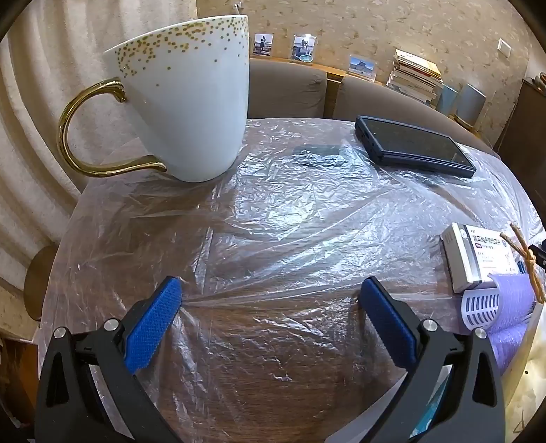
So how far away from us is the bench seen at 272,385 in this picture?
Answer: 0.080 m
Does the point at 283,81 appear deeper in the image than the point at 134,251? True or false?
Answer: true
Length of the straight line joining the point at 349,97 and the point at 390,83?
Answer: 0.258 m
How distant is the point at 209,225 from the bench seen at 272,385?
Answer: 0.100 m
